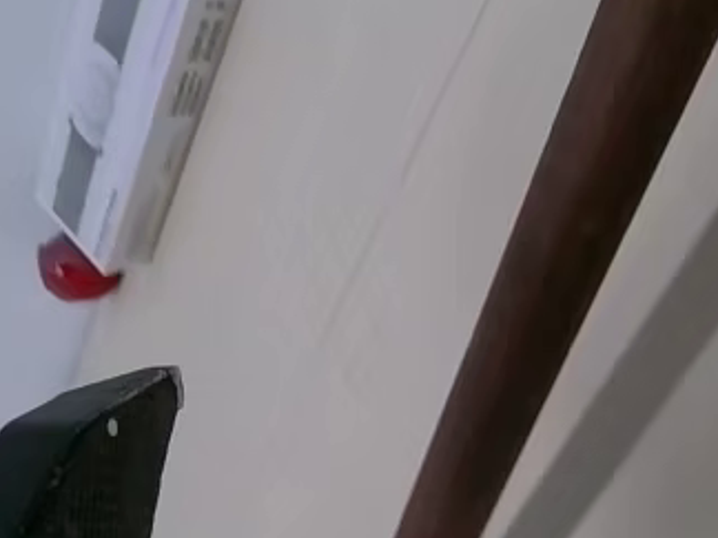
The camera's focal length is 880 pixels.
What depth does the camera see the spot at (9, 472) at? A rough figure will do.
69 mm
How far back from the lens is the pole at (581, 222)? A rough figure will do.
81 mm
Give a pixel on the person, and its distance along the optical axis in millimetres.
No person in view, so I can't say.
